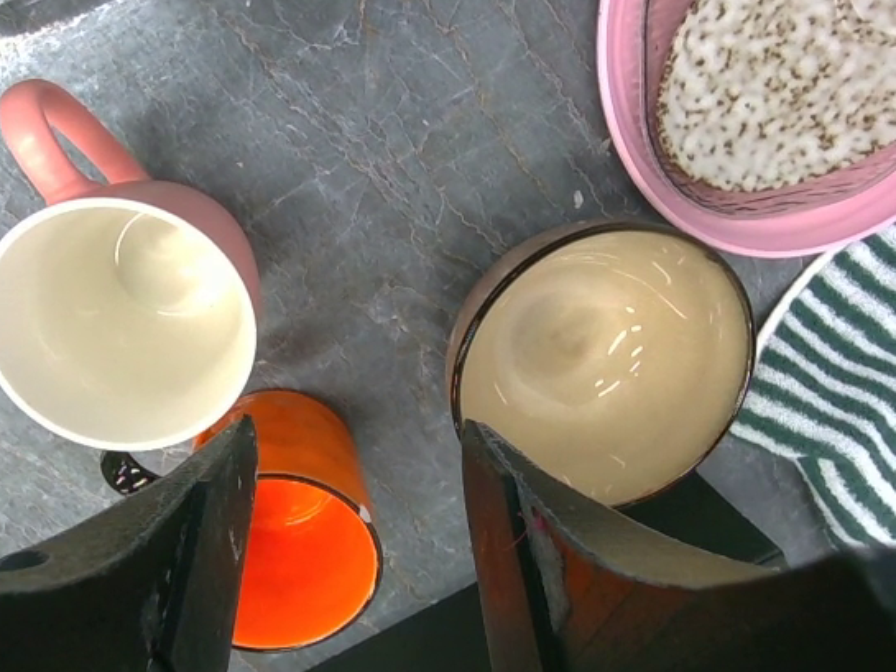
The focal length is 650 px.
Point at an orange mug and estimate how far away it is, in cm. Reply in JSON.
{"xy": [313, 554], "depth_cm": 30.9}
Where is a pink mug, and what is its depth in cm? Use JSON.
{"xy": [119, 296], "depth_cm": 28.5}
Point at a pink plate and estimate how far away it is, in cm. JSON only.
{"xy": [809, 217], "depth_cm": 29.0}
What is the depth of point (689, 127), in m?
0.28
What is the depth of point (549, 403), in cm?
31.7
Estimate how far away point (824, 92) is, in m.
0.27
